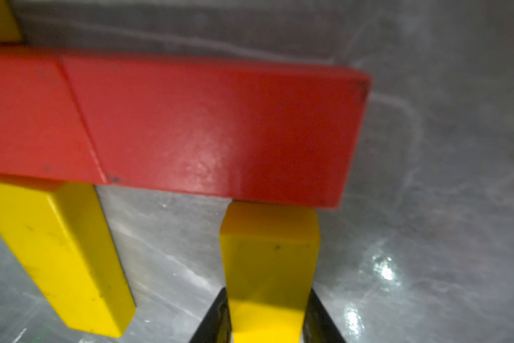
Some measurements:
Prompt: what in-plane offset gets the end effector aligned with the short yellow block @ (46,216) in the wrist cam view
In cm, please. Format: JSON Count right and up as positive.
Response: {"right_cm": -7.0, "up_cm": 4.8}

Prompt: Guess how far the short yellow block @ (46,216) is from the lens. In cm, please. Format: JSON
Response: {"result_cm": 6.8}

